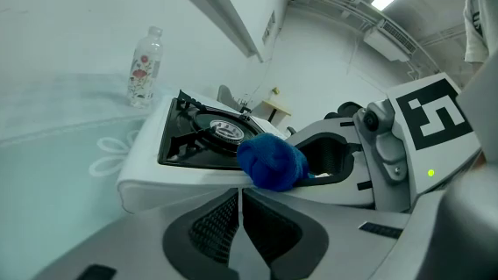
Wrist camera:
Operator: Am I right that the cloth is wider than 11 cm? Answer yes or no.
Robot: no
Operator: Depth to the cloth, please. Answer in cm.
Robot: 10.3 cm
